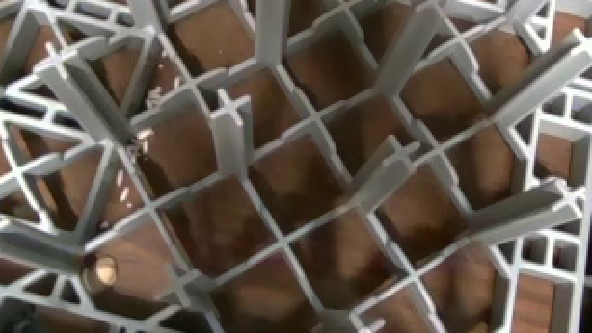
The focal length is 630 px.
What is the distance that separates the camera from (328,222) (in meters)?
0.27

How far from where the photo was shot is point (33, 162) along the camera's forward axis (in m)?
0.26

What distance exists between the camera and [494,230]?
23.8 cm

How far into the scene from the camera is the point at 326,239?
0.27 meters

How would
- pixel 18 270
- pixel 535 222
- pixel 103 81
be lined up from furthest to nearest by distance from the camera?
pixel 103 81 > pixel 18 270 > pixel 535 222

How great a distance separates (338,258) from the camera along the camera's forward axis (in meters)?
0.27

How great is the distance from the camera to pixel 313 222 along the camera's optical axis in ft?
0.87

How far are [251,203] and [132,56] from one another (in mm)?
85

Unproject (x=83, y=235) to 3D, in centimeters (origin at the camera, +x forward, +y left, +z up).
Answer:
(25.8, 8.5, -2.7)

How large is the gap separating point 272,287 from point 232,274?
1.8 cm

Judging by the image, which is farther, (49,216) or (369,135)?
(369,135)

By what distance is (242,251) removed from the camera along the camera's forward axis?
0.869 feet

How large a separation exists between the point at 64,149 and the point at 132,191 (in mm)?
34

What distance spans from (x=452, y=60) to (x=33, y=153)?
0.19 meters

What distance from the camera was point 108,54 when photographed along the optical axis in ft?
0.92

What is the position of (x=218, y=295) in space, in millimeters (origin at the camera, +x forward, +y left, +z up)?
(261, 31, -52)

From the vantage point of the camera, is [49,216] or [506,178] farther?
[506,178]

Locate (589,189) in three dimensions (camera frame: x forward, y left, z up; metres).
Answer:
(0.269, -0.128, -0.010)

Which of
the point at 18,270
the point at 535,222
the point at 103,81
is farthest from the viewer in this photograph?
the point at 103,81

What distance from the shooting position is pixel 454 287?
0.873 ft

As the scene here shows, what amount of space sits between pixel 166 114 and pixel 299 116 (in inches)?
2.27

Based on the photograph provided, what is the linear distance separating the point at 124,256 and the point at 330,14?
0.14 meters
